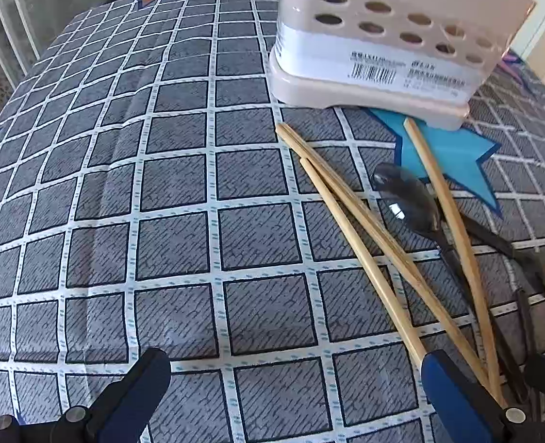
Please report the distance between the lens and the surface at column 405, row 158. 17.5 cm
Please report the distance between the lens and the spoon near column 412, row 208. 15.5 cm
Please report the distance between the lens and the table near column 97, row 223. 14.5 cm
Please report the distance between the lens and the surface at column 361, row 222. 14.7 cm
